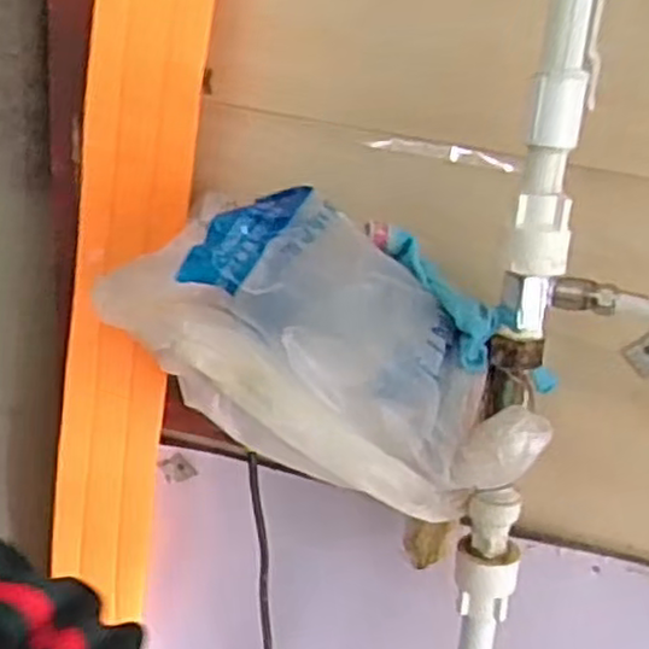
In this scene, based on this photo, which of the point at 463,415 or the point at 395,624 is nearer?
the point at 463,415

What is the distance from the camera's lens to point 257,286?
0.457m

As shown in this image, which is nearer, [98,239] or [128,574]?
[98,239]

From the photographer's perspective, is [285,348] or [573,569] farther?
[573,569]

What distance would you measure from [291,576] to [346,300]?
1.100 ft

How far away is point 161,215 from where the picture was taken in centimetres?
55.7

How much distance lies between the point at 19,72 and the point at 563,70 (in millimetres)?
337

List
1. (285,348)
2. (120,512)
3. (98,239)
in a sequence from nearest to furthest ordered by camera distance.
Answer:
(285,348) < (98,239) < (120,512)

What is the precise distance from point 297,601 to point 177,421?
0.683ft

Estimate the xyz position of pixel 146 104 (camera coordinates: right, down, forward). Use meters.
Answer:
(-0.107, -0.132, 0.526)

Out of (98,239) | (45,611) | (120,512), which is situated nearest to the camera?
(45,611)

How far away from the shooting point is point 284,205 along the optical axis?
0.476m

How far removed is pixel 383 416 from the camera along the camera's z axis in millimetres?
469

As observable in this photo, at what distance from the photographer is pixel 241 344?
46.5 cm

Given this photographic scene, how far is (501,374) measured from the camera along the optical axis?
47.6 centimetres

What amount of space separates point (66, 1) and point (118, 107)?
7.8cm

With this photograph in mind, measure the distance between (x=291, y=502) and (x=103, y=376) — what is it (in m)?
0.195

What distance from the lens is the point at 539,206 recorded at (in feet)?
1.460

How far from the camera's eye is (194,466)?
650 millimetres

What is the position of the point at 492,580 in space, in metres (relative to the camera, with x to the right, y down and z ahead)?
(0.099, 0.151, 0.502)

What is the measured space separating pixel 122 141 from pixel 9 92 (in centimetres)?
8.6

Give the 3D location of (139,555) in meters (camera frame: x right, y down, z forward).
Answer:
(-0.138, 0.172, 0.639)

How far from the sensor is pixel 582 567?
58.2cm
